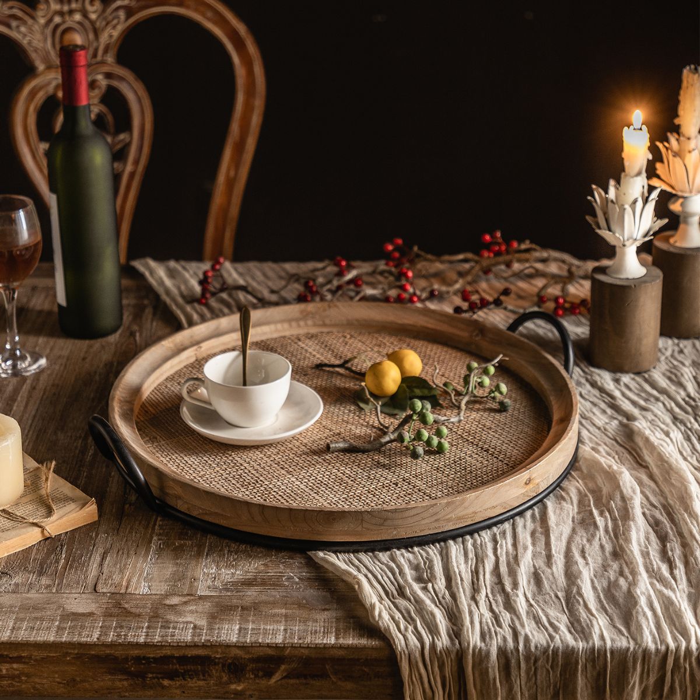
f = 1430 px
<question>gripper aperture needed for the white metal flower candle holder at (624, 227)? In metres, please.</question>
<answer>0.08 meters</answer>
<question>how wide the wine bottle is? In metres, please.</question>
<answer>0.07 meters</answer>
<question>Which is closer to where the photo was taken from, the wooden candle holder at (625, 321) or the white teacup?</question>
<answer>the white teacup</answer>
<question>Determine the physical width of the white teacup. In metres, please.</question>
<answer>0.10 meters</answer>
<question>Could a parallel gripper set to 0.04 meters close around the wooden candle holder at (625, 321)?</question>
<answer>no</answer>
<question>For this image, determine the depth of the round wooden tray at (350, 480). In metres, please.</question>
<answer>1.24 meters</answer>
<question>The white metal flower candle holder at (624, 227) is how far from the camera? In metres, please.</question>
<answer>1.47 meters</answer>
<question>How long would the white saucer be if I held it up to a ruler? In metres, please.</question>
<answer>0.12 meters</answer>
